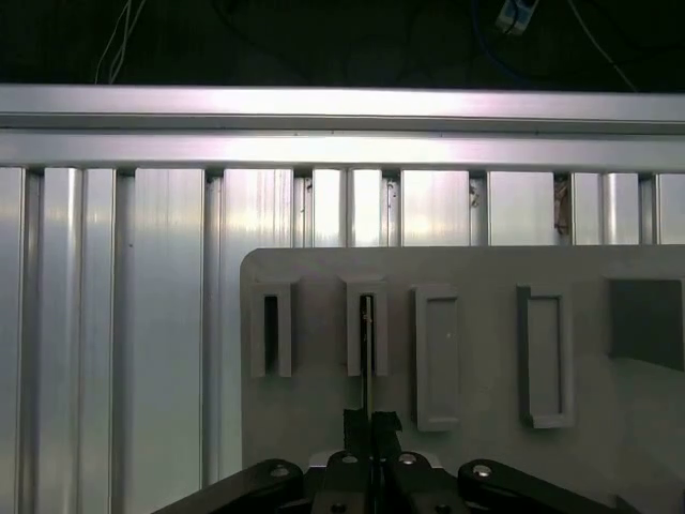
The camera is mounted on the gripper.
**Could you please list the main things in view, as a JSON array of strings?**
["robot gripper", "grey board with raised rectangular holders", "thin strip", "grooved metal work surface", "cables"]

**How far is the surface at x=334, y=72 from where the picture was taken? Roughly is fine.**
1022 millimeters

**The surface at x=598, y=47 nearer to the lens than the surface at x=18, y=342?**
nope

**More than 200 millimeters between the camera and the surface at x=417, y=485?**
nope

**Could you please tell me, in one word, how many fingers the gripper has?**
Two

**Find the difference in distance from the camera, the surface at x=483, y=62 versus the slot block seen at x=350, y=320. Roughly is fine.**
873 millimeters

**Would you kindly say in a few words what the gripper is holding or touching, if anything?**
A thin strip, seen edge-on

